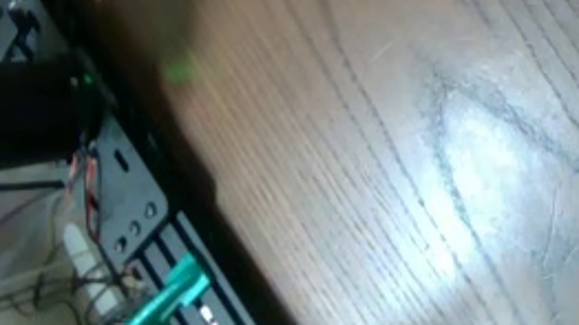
[request] Would you say pixel 155,142 lies more than 30cm from where the camera is?
[reply] yes
[request] how far is pixel 29,228 from pixel 111,204 in real life
[reply] 164.9cm
[request] For pixel 169,120 and pixel 549,49, which is farther from the camera?
[reply] pixel 169,120
[request] Does pixel 111,204 appear deeper in the image than pixel 449,246?
[reply] yes
[request] distance camera pixel 47,25
[reply] 47.4cm
